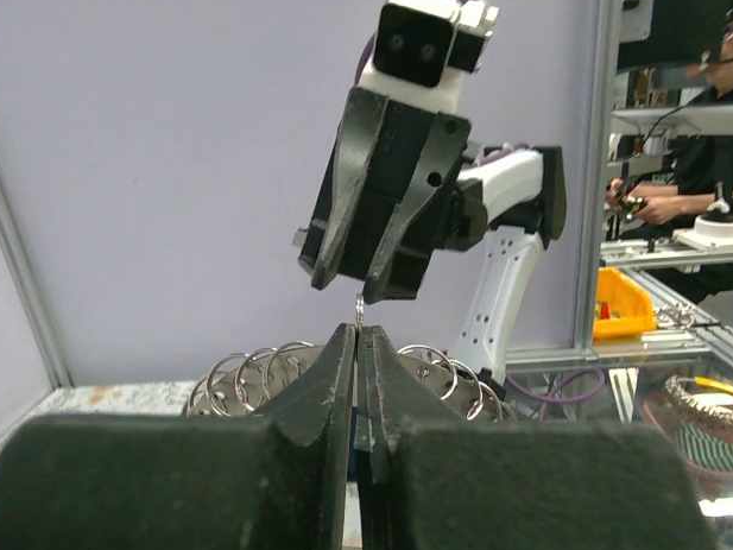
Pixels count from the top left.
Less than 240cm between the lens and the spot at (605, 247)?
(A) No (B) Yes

B

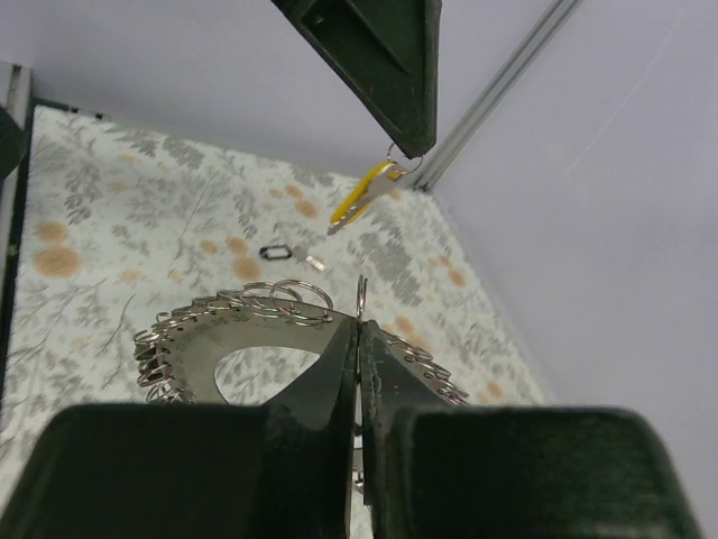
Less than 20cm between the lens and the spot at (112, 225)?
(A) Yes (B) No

B

